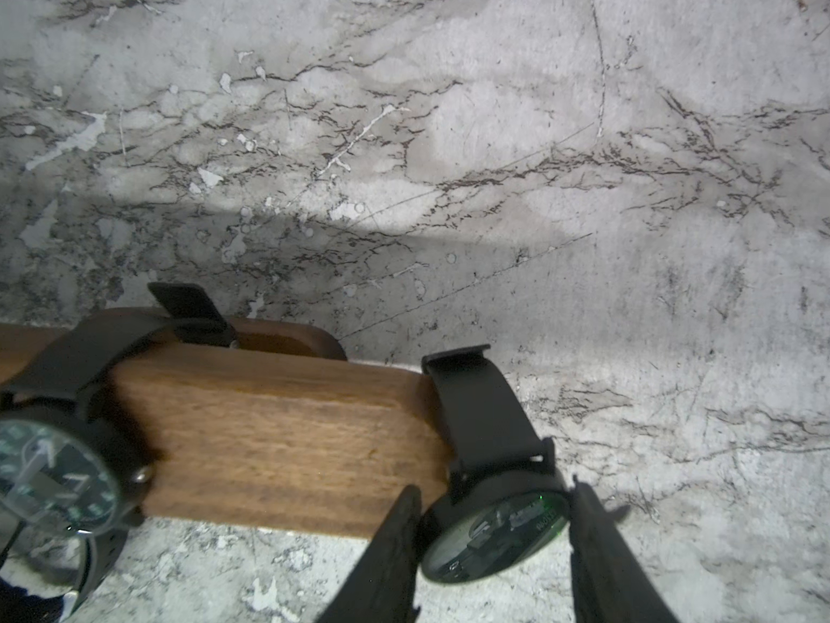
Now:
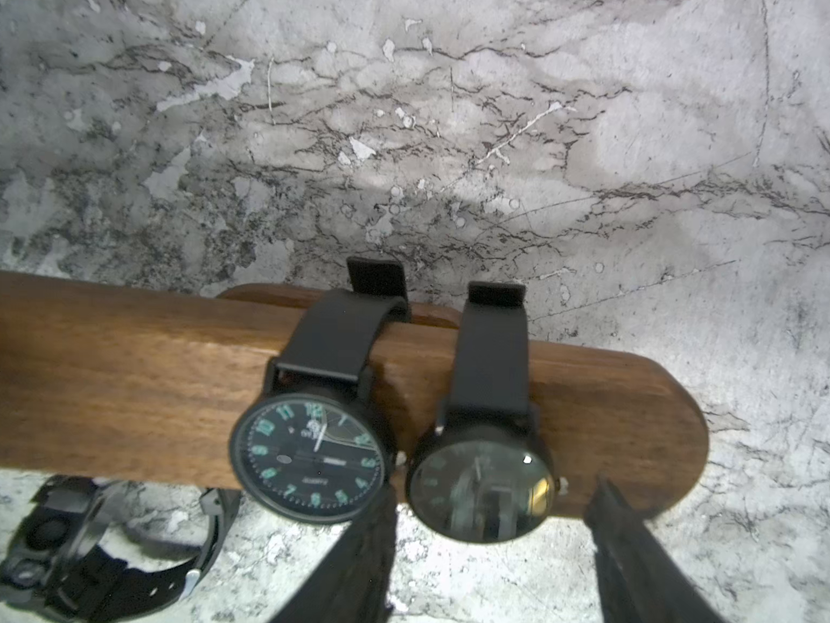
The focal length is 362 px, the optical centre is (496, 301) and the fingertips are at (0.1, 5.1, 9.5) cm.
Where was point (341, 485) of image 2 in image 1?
[92, 498]
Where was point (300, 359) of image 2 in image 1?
[32, 381]
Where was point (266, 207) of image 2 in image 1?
[129, 243]
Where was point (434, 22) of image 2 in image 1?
[264, 50]
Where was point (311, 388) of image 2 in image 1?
[38, 408]
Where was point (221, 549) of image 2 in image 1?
[112, 571]
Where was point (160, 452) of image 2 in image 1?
out of view
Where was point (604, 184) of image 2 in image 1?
[445, 176]
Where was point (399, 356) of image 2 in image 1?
[132, 374]
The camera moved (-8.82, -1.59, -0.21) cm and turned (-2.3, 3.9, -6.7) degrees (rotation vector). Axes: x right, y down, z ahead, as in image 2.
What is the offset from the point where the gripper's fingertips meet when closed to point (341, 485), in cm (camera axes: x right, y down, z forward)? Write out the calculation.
Same point in image 1: (92, 498)
Lens distortion: small
Without the rotation = (92, 498) rotated by (2.3, -3.9, 6.7) degrees = (19, 443)
Shift in x = 19 - 341 = -322 px
Pixels from centre = 19 - 496 = -477 px
Depth = (focal length · move right - pixels from centre · move ahead) / shift = (362 · (-8.82) - (-477) · (-0.21)) / (-322) = (-3192.84 - 100.17) / (-322) = -3293.01 / (-322) = 10.2 cm
Right of the camera ≈ -4.4 cm
Down from the camera ≈ 4.8 cm
Offset = (right, down, depth) - fingertips = (-4.4, 4.8, 10.2) - (0.1, 5.1, 9.5) = (-4.5, -0.3, 0.7) cm
Would the fingertips close on that exact spot? maybe
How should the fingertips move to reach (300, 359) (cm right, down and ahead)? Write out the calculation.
Same point in image 1: (32, 381)
Lens distortion: small
Without the rotation = (32, 381) rotated by (2.3, -3.9, 6.7) degrees = (-43, 312)
Shift in x = -43 - 300 = -343 px
Pixels from centre = -43 - 496 = -539 px
Depth = (focal length · move right - pixels from centre · move ahead) / shift = (362 · (-8.82) - (-539) · (-0.21)) / (-343) = (-3192.84 - 113.19) / (-343) = -3306.03 / (-343) = 9.6 cm
Right of the camera = (x - centre x) · depth / focal length = (300 - 496) · 9.6 / 362 = -5.2 cm
Down from the camera = (y - centre y) · depth / focal length = (359 - 301) · 9.6 / 362 = 1.5 cm
Offset = (right, down, depth) - fingertips = (-5.2, 1.5, 9.6) - (0.1, 5.1, 9.5) = (-5.3, -3.6, 0.1) cm
Would the fingertips close on that exact spot? no
